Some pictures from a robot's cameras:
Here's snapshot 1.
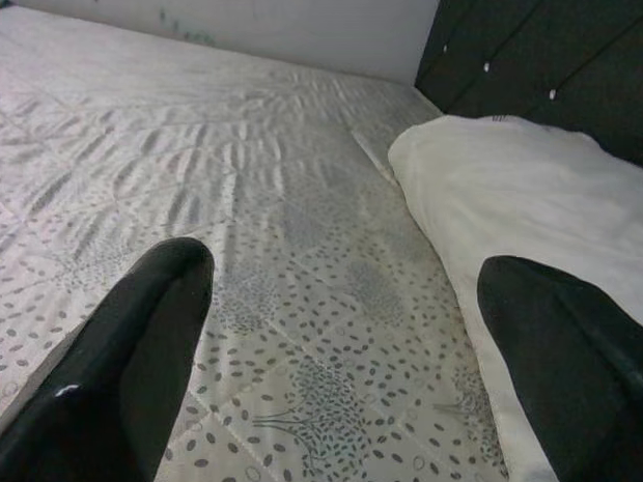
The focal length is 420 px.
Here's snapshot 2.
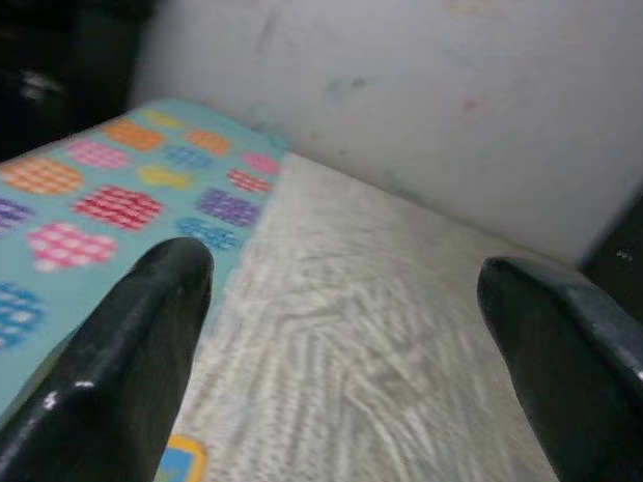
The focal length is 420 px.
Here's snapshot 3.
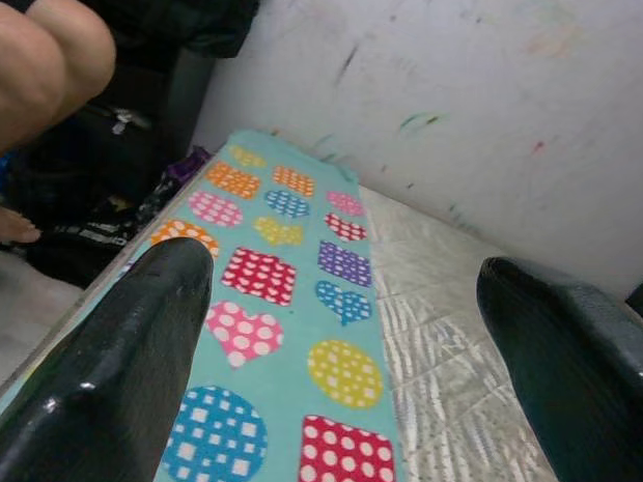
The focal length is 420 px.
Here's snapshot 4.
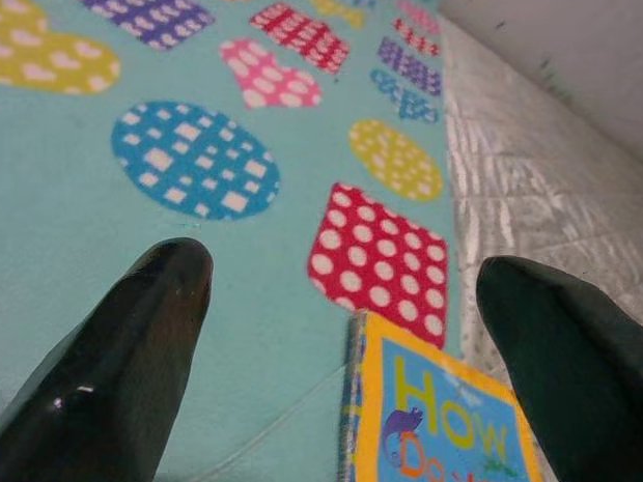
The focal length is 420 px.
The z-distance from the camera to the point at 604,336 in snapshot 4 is 6.3 cm.
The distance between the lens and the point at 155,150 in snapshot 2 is 103.2 cm.
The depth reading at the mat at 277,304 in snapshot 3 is 72.4 cm.
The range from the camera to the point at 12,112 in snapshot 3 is 57.4 cm.
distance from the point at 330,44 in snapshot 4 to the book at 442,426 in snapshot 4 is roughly 52.6 cm
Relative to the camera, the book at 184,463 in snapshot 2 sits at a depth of 44.1 cm.
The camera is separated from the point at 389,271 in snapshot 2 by 99.7 cm.
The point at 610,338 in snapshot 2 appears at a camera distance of 6.3 cm.
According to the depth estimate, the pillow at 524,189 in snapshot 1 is 43.4 cm from the camera.
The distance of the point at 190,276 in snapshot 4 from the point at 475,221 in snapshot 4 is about 46.6 cm.
